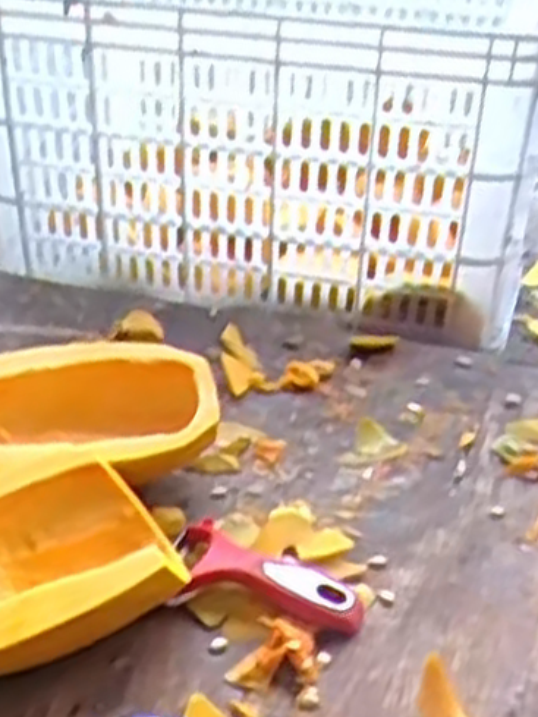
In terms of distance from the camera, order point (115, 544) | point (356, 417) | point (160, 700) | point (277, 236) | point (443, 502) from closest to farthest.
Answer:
point (160, 700) → point (115, 544) → point (443, 502) → point (356, 417) → point (277, 236)

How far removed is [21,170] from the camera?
1.00 metres

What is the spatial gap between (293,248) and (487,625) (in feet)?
1.51

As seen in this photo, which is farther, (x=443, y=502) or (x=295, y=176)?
(x=295, y=176)

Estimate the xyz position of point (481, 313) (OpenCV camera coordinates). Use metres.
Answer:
(0.190, -0.040, 0.970)

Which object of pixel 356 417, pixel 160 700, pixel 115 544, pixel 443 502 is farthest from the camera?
pixel 356 417

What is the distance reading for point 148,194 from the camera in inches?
38.59

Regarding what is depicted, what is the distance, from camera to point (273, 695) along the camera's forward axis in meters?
0.55

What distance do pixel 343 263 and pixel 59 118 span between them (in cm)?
28.4

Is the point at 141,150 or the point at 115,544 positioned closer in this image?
the point at 115,544

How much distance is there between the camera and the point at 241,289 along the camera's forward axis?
101.4 centimetres

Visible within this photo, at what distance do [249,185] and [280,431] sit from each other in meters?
0.29

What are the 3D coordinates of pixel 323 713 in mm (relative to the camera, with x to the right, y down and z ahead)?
(29, 186, 544)

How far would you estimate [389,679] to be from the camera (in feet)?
1.85

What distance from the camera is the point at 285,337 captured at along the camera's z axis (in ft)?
2.83

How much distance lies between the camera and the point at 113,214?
1003mm

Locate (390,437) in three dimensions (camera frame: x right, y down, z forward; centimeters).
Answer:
(8.5, 5.6, 74.6)

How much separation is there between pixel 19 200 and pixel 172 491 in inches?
17.45

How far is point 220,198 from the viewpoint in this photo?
3.174ft

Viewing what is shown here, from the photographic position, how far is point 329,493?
0.70m

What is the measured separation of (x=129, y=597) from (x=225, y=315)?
1.160 feet

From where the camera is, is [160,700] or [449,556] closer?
[160,700]

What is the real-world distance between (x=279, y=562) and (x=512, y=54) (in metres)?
0.44
